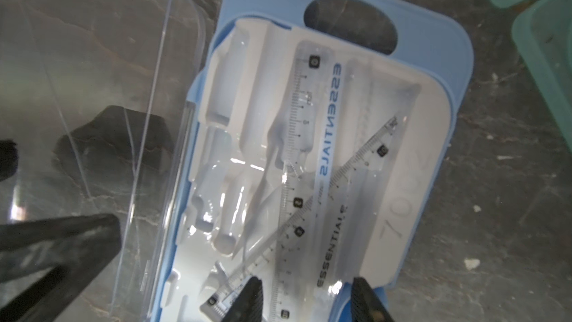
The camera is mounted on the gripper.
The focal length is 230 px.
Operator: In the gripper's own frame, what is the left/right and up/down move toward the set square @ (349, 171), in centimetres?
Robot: 1.5 centimetres right, 4.2 centimetres up
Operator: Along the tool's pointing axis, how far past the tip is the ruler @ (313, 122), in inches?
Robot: Approx. 0.9 inches
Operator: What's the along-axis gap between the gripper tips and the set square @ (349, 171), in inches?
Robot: Approx. 0.7 inches
